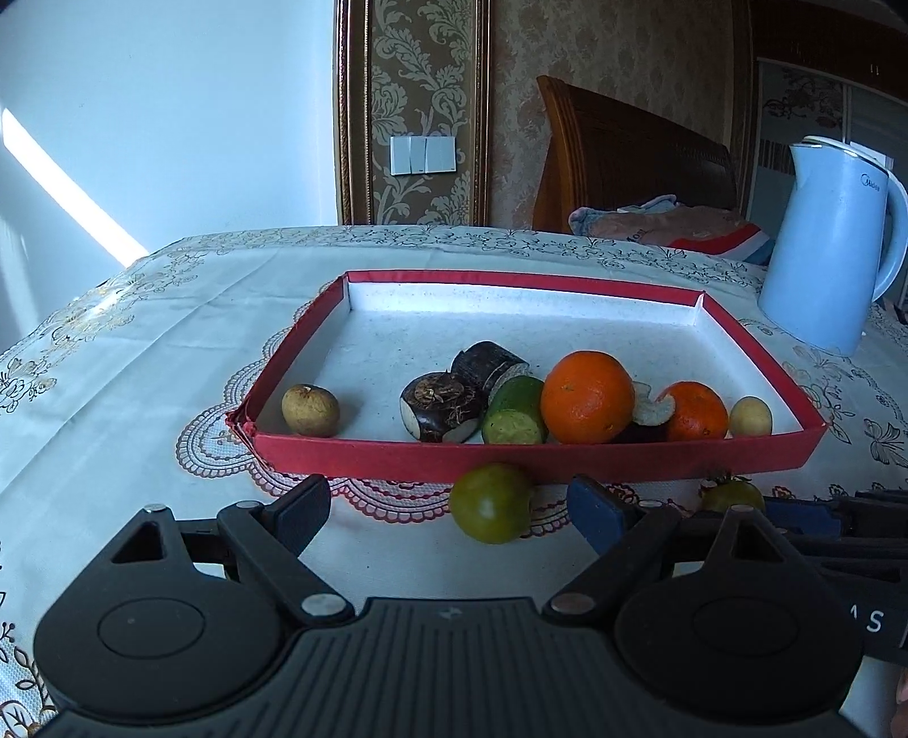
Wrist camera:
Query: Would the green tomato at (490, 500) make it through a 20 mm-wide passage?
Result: no
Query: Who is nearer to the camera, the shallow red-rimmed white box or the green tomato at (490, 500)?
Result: the green tomato
